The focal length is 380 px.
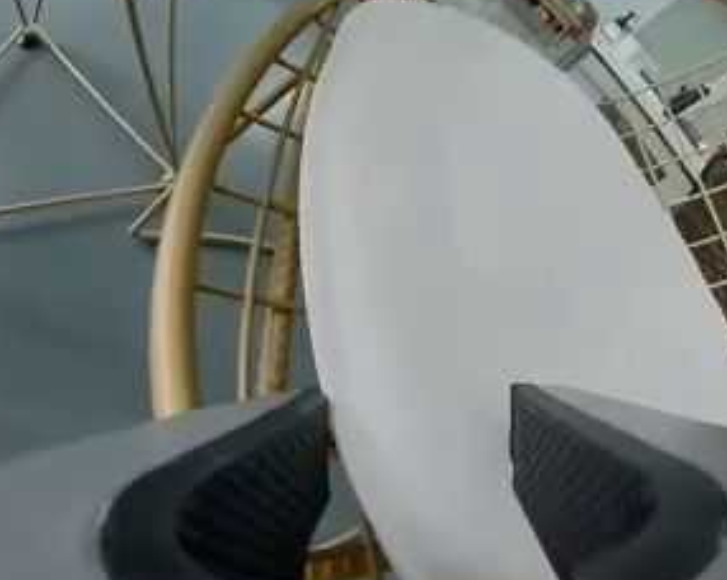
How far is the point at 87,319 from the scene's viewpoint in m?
0.465

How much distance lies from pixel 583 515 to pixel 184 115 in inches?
30.34

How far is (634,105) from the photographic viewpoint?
0.918m

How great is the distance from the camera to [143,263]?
519 mm

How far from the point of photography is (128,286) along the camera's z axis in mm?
501

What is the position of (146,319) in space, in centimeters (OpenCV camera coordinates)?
(-29.2, 4.7, 50.2)

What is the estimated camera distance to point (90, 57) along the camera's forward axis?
561mm

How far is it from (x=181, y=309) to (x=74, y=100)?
0.674 meters

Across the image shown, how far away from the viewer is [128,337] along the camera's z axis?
0.485 meters

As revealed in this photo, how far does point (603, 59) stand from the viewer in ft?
2.855

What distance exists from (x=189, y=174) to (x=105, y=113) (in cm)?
61.4

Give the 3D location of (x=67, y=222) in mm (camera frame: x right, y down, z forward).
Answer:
(-419, -75, 478)

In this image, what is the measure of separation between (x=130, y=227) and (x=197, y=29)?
531 millimetres

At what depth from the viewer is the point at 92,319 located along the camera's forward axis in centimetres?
46.8

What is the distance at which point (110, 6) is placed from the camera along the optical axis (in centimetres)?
60.8

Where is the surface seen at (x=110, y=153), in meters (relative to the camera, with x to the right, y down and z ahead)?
(-0.406, -0.195, 0.535)
